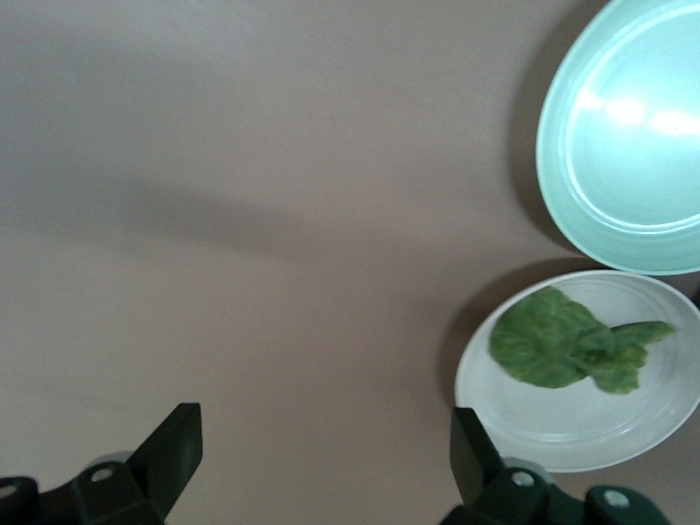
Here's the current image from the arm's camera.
lettuce position in the image	(562, 341)
est. distance the surface at (72, 85) to the surface at (550, 493)	36.5 cm.
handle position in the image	No handle in this image.
